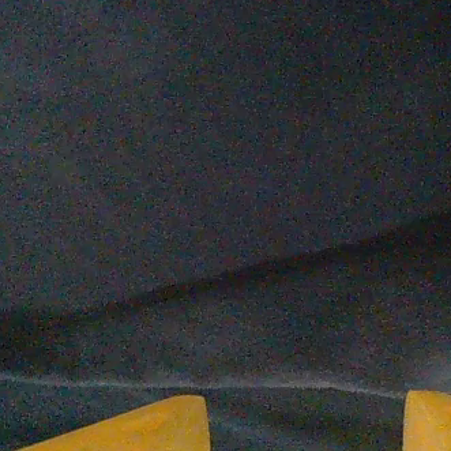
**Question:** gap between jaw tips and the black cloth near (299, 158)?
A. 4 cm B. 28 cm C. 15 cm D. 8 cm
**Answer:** D

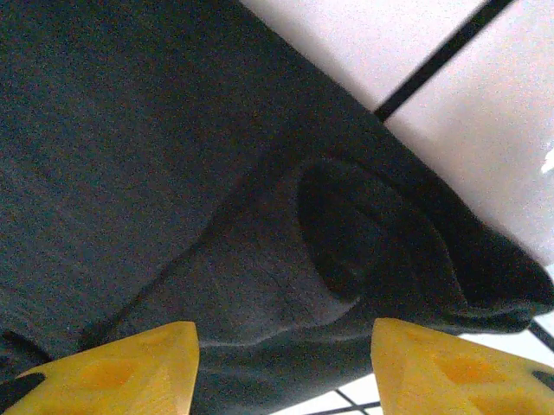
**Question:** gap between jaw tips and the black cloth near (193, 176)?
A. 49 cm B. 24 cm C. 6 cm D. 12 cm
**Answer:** C

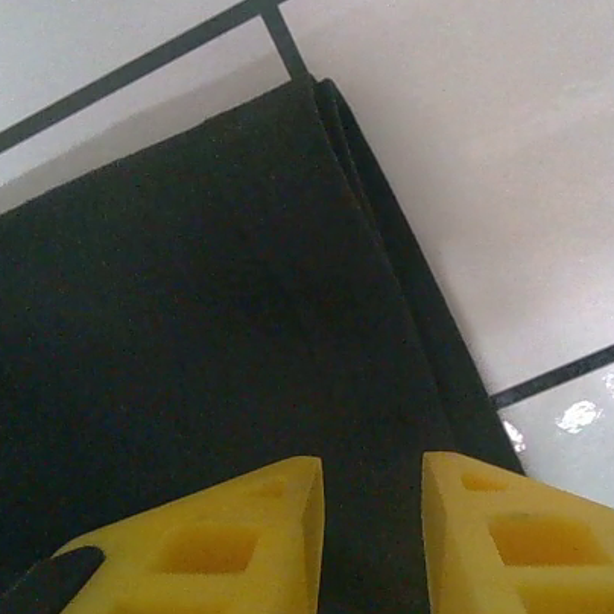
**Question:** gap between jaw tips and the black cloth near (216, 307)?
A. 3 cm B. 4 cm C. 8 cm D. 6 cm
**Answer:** D

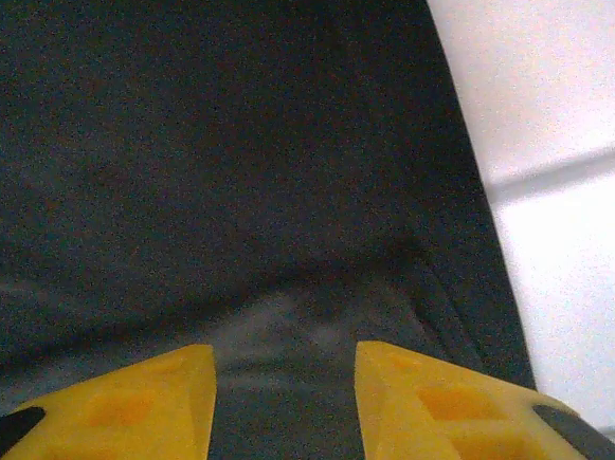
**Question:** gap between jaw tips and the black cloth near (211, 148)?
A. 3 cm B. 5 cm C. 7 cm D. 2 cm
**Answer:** C

